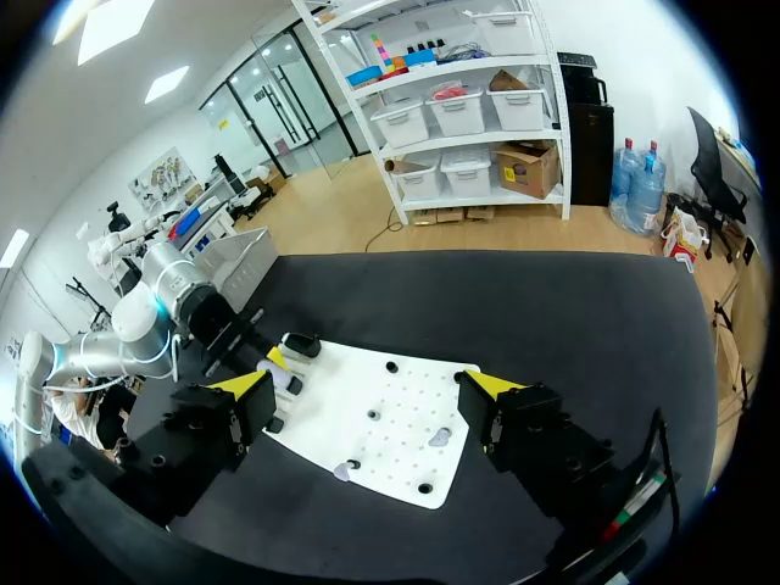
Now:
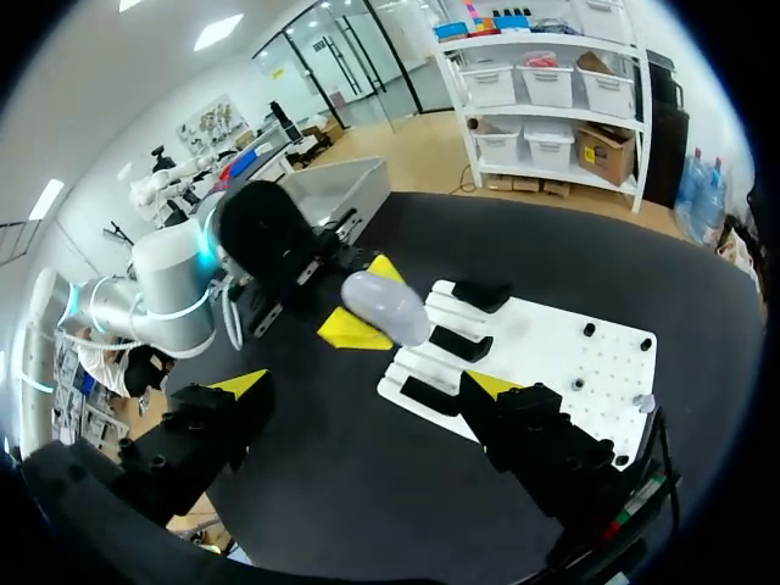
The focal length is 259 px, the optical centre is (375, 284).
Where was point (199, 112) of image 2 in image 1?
[150, 166]
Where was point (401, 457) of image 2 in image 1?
[257, 464]
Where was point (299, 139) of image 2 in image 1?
[243, 191]
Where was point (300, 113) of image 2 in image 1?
[244, 165]
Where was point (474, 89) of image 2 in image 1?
[388, 131]
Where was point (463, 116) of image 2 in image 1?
[381, 159]
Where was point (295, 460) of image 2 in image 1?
hidden
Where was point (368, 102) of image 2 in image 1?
[307, 150]
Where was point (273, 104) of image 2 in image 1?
[217, 157]
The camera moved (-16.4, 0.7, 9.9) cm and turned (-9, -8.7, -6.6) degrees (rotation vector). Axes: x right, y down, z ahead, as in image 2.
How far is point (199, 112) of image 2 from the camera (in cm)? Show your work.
Same point in image 1: (150, 166)
Lens distortion: too large to triangulate
Depth by eye ≈ 258.4 cm
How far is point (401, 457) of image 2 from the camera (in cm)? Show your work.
Same point in image 1: (257, 464)
Lens distortion: too large to triangulate
Depth by eye ≈ 21.3 cm
